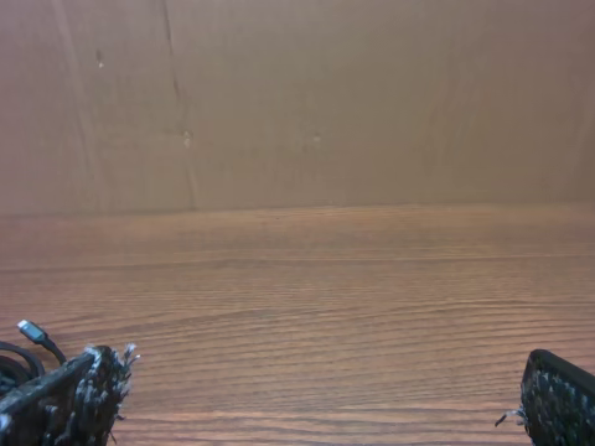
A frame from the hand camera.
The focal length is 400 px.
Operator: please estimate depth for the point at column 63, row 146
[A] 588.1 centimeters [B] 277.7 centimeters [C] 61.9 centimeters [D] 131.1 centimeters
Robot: [C] 61.9 centimeters
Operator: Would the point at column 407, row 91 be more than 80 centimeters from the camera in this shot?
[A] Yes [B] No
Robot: [B] No
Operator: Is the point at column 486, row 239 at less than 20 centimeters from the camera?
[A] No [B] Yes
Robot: [A] No
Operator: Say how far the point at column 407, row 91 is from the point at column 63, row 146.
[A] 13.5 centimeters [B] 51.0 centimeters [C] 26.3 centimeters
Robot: [B] 51.0 centimeters
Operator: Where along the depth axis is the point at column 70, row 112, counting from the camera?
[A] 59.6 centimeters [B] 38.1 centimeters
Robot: [A] 59.6 centimeters
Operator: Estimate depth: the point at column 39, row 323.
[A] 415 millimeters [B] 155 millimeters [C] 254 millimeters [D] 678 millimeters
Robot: [A] 415 millimeters
